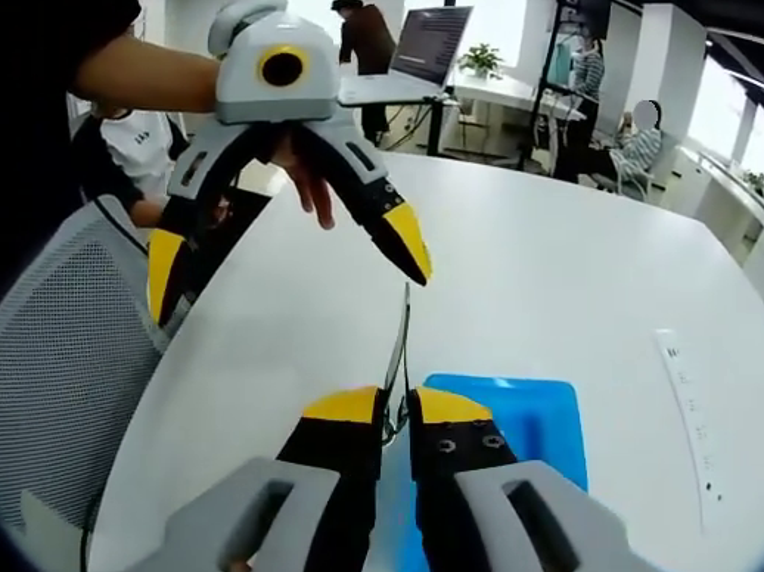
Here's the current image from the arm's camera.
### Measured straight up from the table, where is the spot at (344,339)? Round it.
0.00m

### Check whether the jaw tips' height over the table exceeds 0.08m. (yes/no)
Yes

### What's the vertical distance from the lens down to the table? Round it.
0.25m

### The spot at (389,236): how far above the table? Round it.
0.14m

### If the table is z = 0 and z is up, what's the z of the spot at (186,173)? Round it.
0.18m

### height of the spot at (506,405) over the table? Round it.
0.02m

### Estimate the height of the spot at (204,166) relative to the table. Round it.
0.18m

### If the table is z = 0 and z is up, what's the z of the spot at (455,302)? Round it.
0.00m

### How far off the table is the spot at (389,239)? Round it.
0.14m

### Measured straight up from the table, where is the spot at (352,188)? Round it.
0.16m

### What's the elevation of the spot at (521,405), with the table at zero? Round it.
0.02m

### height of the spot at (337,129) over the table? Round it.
0.19m

